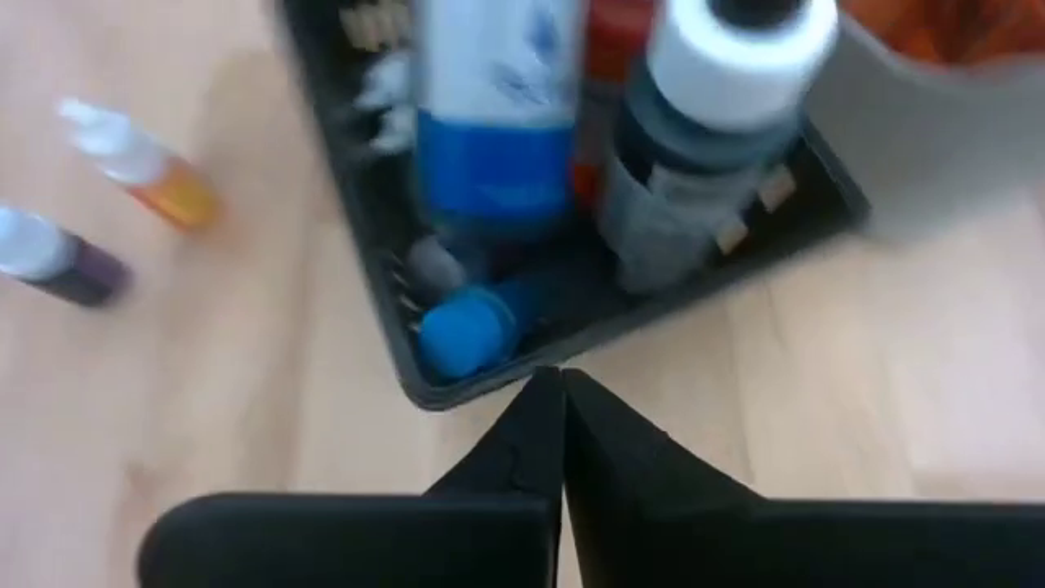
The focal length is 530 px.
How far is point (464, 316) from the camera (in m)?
0.115
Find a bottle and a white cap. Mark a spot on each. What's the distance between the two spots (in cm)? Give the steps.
Bottle: pixel (139, 164), depth ≈ 15.3 cm
White cap: pixel (730, 72), depth ≈ 8.2 cm
Gap in the image plane ≈ 14.4 cm
Depth gap = 15.3 - 8.2 = 7.1 cm
Total distance = sqrt(gap in the image plane^2 + depth gap^2) = sqrt(14.4^2 + 7.1^2) = 16.1 cm
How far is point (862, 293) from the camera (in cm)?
17.2
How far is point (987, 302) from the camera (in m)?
0.170
